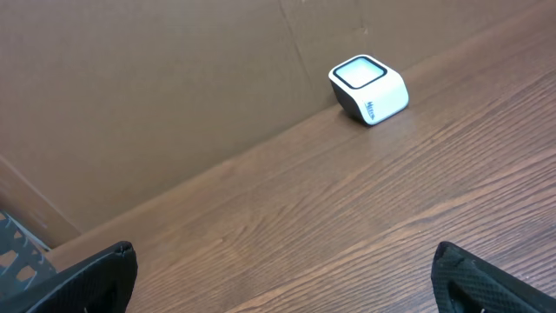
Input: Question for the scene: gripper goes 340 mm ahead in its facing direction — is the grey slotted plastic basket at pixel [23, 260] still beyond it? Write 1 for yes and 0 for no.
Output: 0
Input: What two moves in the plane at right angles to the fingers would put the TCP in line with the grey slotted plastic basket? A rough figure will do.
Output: left: 259 mm, then down: 147 mm
